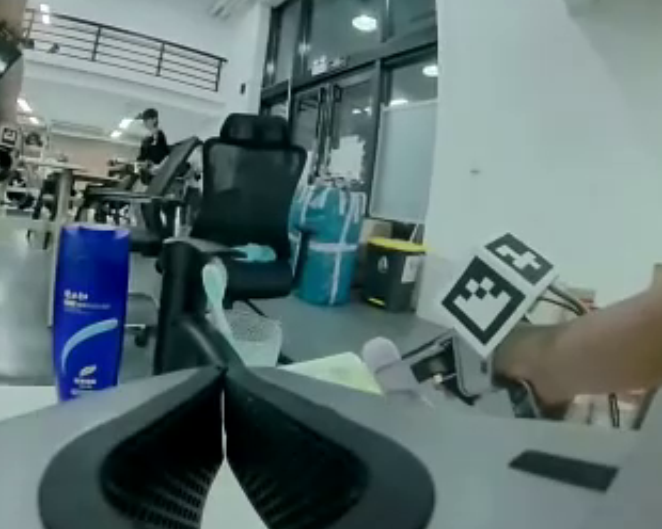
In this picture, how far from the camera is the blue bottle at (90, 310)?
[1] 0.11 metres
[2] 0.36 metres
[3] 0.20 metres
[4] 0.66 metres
3
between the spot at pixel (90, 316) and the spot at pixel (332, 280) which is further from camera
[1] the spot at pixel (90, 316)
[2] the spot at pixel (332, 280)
2
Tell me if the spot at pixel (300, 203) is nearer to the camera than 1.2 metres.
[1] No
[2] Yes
1
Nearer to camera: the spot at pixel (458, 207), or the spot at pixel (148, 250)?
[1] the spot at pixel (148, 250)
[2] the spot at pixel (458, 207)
1
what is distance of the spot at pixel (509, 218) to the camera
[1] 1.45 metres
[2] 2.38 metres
2
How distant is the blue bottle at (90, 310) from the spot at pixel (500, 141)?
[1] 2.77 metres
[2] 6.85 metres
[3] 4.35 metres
1
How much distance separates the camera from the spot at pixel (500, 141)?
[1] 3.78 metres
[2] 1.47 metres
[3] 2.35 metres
3
